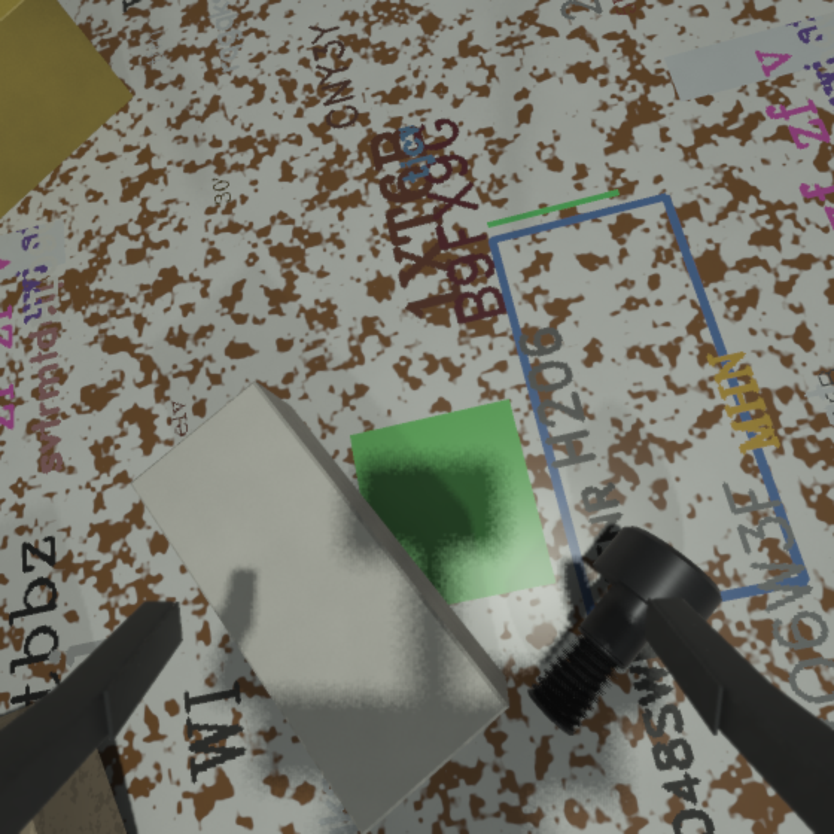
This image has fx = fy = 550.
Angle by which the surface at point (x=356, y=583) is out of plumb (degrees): 90 degrees
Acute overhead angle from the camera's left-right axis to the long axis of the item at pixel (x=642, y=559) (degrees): 48 degrees
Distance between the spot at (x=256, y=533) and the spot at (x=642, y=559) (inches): 5.1 inches
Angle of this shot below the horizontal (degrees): 75 degrees
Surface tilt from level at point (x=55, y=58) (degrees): 90 degrees
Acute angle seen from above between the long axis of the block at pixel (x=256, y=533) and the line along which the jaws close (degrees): 51 degrees
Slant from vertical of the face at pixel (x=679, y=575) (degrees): 90 degrees
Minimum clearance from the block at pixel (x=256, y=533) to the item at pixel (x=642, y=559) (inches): 0.3 inches
